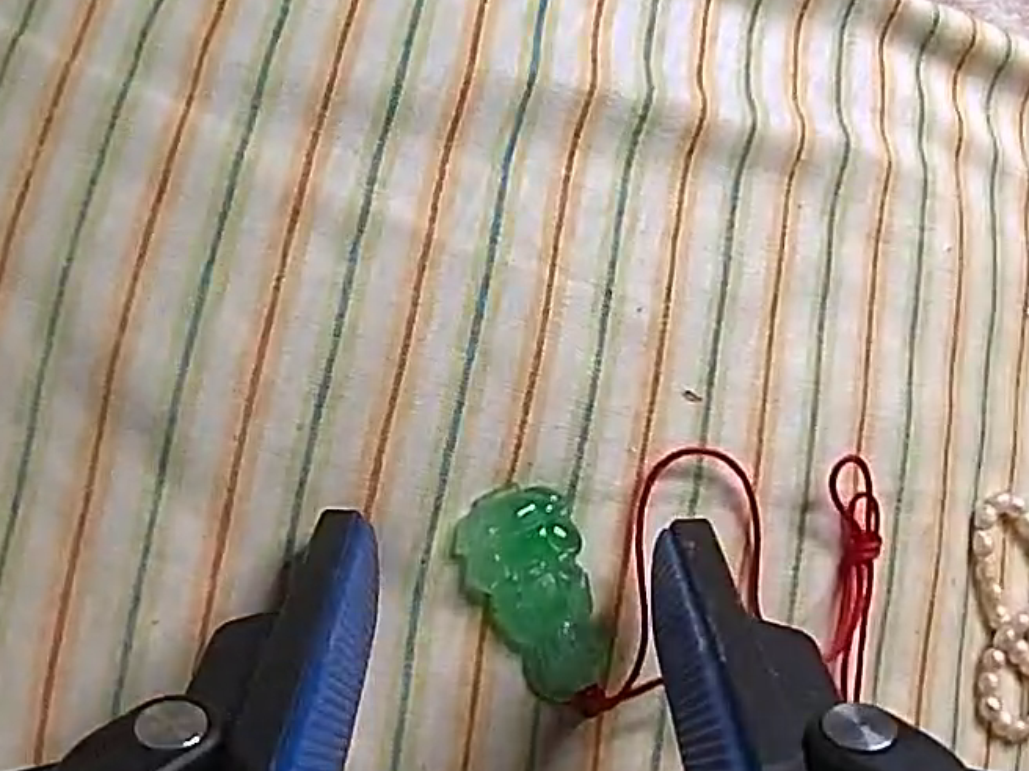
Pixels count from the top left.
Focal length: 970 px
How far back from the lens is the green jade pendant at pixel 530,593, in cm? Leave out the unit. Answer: 12.8
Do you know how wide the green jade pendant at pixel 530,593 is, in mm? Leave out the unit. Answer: 16
